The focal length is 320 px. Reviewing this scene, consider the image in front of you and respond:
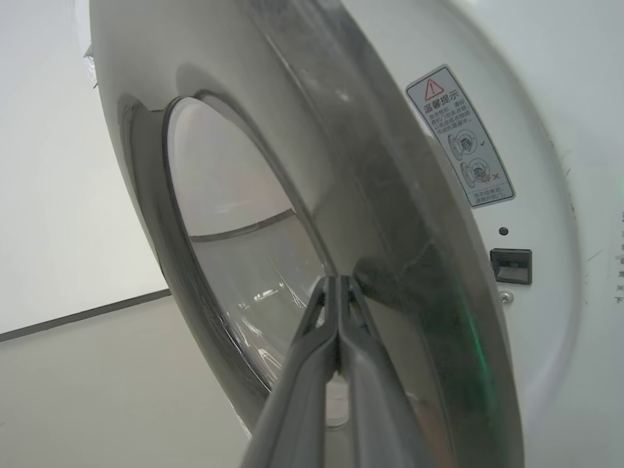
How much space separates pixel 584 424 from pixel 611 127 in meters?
0.168

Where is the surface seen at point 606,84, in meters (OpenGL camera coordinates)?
(0.118, 0.060, -0.119)

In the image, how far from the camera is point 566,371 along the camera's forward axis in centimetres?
18.2

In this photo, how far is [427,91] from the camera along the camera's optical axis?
0.183 m

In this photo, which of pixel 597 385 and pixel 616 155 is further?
pixel 597 385

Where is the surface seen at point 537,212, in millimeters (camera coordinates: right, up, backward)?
(121, 11, -166)

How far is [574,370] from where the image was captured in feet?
0.579

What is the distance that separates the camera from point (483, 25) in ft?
0.474

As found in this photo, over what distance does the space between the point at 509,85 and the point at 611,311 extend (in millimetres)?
123

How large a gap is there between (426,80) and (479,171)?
2.39 inches

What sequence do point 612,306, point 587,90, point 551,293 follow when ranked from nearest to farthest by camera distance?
point 587,90 → point 612,306 → point 551,293

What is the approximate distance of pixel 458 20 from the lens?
0.154 metres

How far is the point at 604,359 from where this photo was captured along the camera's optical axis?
158 millimetres

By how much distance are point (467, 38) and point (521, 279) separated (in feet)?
0.451

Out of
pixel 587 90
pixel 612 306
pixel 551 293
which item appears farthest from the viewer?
pixel 551 293

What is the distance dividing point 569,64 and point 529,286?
12.0 centimetres

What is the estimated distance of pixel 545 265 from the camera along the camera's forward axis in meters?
0.173

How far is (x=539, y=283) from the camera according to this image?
0.178m

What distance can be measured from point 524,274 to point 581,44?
12.0 centimetres

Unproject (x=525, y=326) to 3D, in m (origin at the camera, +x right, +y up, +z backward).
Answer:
(0.133, -0.058, -0.193)

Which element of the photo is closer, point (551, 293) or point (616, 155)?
point (616, 155)

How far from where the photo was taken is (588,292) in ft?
0.518

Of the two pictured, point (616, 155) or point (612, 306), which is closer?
point (616, 155)
